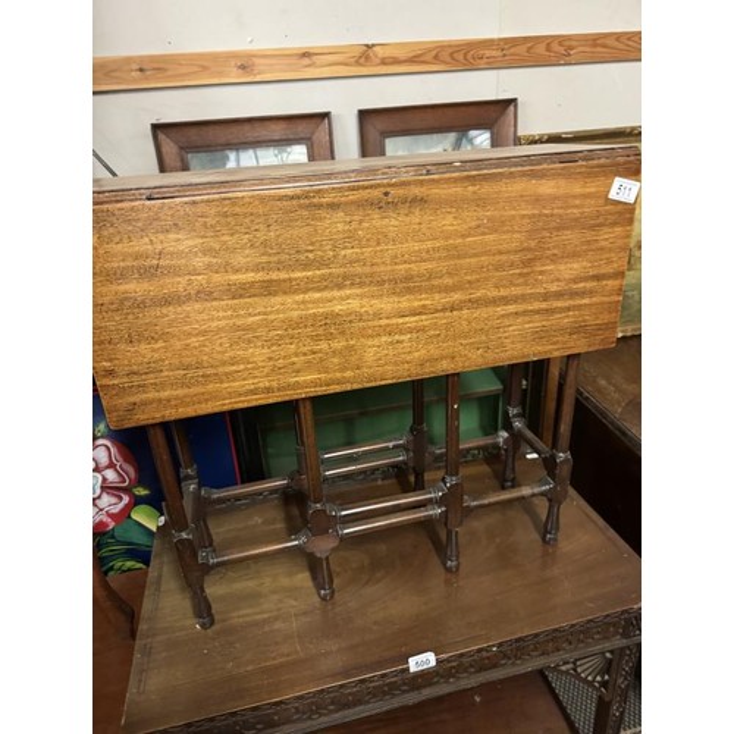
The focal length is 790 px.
[request] How far apart, point to point, are the point at 254,461 and the dark wood picture frame at 241,137? Tell me briefly.
[reply] 0.69 metres
[request] Who's closer to the camera, the dark wood picture frame at 241,137 or the turned table leg at 317,505? Tell me briefly.
[reply] The turned table leg, by the look of it.
[request] Work out how far the point at 112,281 is from the camera's viewpoint. Tell me briefly.
[reply] Depth: 1.00 metres.
